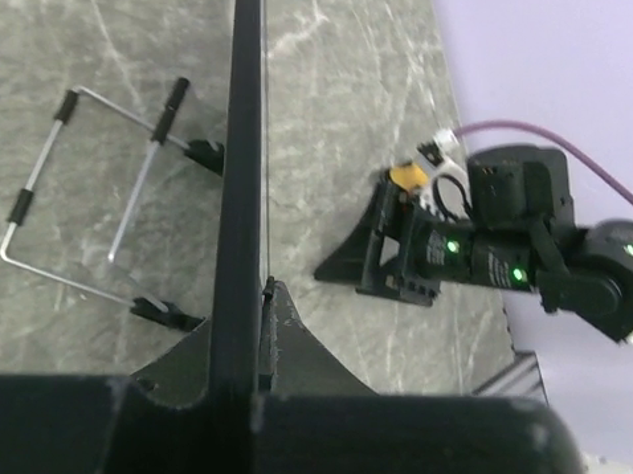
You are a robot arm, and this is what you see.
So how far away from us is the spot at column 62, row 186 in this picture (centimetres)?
39.1cm.
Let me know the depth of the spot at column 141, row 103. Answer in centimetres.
44.4cm.
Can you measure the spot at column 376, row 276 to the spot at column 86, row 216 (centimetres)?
25.6cm.
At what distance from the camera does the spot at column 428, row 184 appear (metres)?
0.507m.
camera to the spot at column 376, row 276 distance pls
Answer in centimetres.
48.2cm.
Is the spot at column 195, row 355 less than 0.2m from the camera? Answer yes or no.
Yes.
